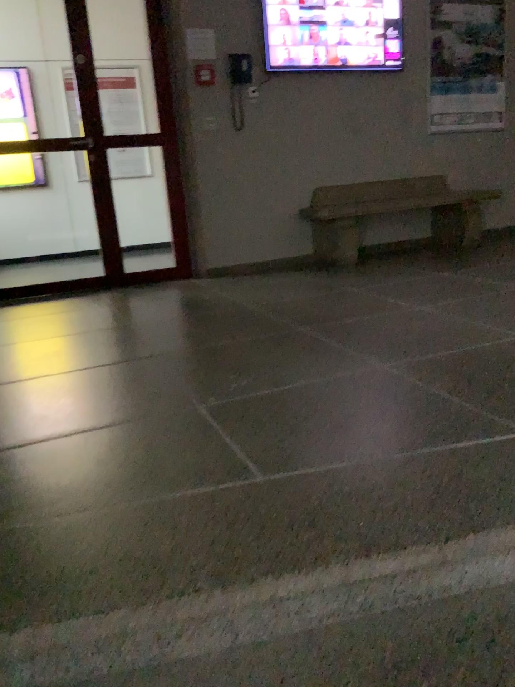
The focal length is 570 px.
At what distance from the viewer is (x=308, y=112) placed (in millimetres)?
4656

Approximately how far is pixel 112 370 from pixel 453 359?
1.34 metres

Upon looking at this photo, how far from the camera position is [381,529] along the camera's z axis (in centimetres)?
118

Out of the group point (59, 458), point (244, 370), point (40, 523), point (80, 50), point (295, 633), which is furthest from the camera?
point (80, 50)

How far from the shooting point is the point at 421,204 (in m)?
4.56

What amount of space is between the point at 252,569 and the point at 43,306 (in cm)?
311

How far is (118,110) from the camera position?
446 cm

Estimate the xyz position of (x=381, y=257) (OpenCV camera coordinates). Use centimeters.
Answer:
(103, -65, 474)

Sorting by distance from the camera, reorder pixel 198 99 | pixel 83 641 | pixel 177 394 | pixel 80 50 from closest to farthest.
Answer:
pixel 83 641
pixel 177 394
pixel 80 50
pixel 198 99

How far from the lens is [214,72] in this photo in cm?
431

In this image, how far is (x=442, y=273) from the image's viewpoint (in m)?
3.86

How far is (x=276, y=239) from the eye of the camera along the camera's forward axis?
476 centimetres

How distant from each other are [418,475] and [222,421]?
2.07 ft

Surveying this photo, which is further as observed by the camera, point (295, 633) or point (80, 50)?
point (80, 50)

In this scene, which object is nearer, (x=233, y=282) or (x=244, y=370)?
(x=244, y=370)

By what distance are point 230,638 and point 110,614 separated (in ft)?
0.83

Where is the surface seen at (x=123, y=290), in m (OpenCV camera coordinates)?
(-0.96, -0.33, 4.14)

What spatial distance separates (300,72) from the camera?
4543mm

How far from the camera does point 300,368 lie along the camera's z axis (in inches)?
86.6

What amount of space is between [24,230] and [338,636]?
386cm

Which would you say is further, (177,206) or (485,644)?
(177,206)

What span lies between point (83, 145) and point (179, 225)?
896mm

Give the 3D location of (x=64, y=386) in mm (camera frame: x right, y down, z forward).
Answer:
(-736, 194, 2199)
